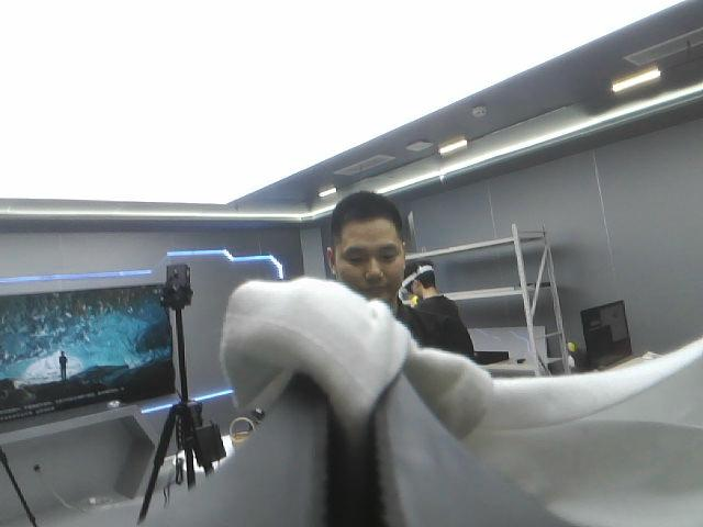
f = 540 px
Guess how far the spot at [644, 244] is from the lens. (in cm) 308.5 cm
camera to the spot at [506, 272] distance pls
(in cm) 365.1 cm
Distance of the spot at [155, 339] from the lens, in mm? 3661 mm
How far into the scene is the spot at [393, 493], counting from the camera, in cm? 6.5 cm
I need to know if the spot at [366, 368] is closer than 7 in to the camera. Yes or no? Yes
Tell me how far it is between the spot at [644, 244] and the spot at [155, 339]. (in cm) 308.0 cm
